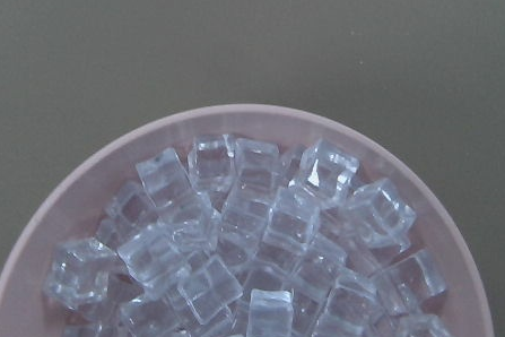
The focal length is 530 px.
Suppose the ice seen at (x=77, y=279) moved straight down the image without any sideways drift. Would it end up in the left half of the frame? yes
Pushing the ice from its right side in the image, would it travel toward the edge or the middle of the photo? the edge
